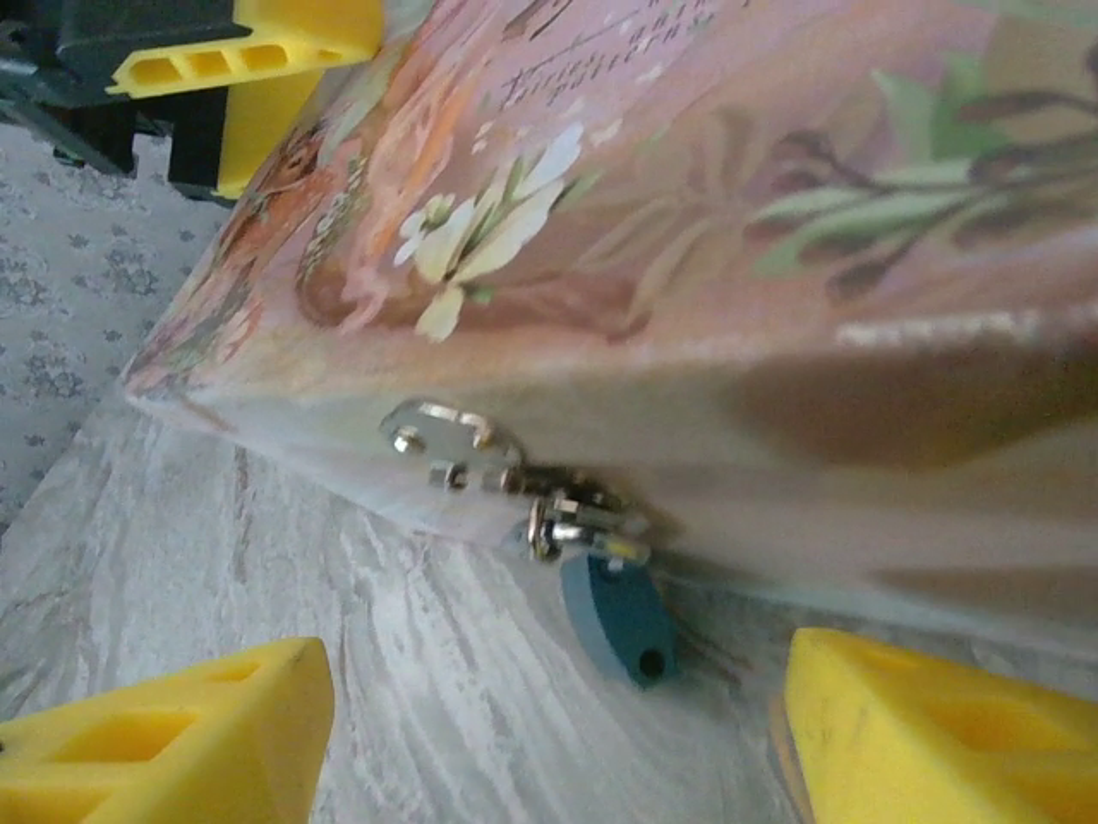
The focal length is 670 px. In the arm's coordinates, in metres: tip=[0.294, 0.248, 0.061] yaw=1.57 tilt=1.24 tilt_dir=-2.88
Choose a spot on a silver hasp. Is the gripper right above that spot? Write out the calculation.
Silver hasp: pixel (455, 436)
Where the gripper would land: (708, 736)
Offset right in the picture ≈ 0.005 m (measured parallel to the ground, though from here the point appears left of the landing spot)
Offset up in the picture ≈ 0.020 m
Picture right, in the arm's axes = (cos(yaw), sin(yaw)) = (cos(1.57), sin(1.57)) = (0.001, 1.000)
Picture up, in the arm's axes = (-sin(yaw), cos(yaw)) = (-1.000, 0.001)
Move = offset right × picture right + offset up × picture up = 0.005 × (0.001, 1.000) + 0.020 × (-1.000, 0.001) = (-0.020, 0.005) m
New position = tip + move = (0.294, 0.248) + (-0.020, 0.005) = (0.274, 0.253) m
Length of the move = √((-0.020)² + 0.005²) = 0.021 m
Lined up (within 0.02 m)? 0.021 ≥ 0.02, so no
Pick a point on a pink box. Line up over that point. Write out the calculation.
Pink box: pixel (723, 206)
Where the gripper would land: (708, 736)
Offset right in the picture ≈ 0.048 m
Offset up in the picture ≈ 0.017 m
Picture right, in the arm's axes = (cos(yaw), sin(yaw)) = (cos(1.57), sin(1.57)) = (0.001, 1.000)
Picture up, in the arm's axes = (-sin(yaw), cos(yaw)) = (-1.000, 0.001)
Move = offset right × picture right + offset up × picture up = 0.048 × (0.001, 1.000) + 0.017 × (-1.000, 0.001) = (-0.017, 0.048) m
New position = tip + move = (0.294, 0.248) + (-0.017, 0.048) = (0.277, 0.296) m
Length of the move = √((-0.017)² + 0.048²) = 0.051 m
Lined up to begin with (within 0.02 m)? 0.051 ≥ 0.02, so no
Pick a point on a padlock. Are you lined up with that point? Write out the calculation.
Padlock: pixel (616, 620)
Where the gripper would land: (708, 736)
Offset right in the picture ≈ -0.003 m
Offset up in the picture ≈ 0.015 m
Picture right, in the arm's axes = (cos(yaw), sin(yaw)) = (cos(1.57), sin(1.57)) = (0.001, 1.000)
Picture up, in the arm's axes = (-sin(yaw), cos(yaw)) = (-1.000, 0.001)
Move = offset right × picture right + offset up × picture up = -0.003 × (0.001, 1.000) + 0.015 × (-1.000, 0.001) = (-0.015, -0.003) m
New position = tip + move = (0.294, 0.248) + (-0.015, -0.003) = (0.279, 0.245) m
Length of the move = √((-0.015)² + (-0.003)²) = 0.015 m
Lined up (within 0.02 m)? 0.015 < 0.02, so yes
